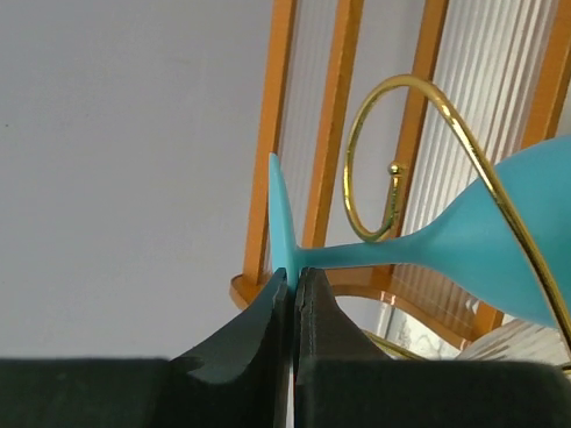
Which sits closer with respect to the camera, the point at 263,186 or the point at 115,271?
the point at 263,186

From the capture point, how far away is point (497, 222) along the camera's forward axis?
14.6cm

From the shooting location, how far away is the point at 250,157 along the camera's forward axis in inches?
20.11

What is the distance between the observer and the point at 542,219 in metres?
0.141

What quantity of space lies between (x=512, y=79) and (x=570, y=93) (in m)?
0.071

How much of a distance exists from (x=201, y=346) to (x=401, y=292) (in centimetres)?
32.5

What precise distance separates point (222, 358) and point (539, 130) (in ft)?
0.917

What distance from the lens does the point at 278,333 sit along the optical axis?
0.094m

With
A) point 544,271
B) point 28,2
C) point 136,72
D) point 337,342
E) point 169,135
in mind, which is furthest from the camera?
point 169,135

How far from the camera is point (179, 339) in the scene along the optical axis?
21.76 inches

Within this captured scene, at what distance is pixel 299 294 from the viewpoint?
0.118 m

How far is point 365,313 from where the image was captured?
2.204 ft

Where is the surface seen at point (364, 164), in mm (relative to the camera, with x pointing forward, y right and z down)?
(573, 100, -62)

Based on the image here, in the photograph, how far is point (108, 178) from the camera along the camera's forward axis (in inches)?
17.99

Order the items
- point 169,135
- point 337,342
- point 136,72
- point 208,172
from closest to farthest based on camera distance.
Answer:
point 337,342 → point 136,72 → point 169,135 → point 208,172

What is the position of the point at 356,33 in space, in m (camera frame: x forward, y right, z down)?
(0.246, 0.039, -0.098)

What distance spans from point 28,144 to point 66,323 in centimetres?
18.8

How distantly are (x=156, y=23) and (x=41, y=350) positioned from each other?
1.139ft

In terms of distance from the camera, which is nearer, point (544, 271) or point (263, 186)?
point (544, 271)

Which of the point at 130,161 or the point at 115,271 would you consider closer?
the point at 130,161

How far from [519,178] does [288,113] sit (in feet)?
0.679

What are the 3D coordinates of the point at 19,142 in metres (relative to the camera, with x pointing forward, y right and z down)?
(0.416, -0.232, -0.062)

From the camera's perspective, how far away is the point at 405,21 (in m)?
0.507
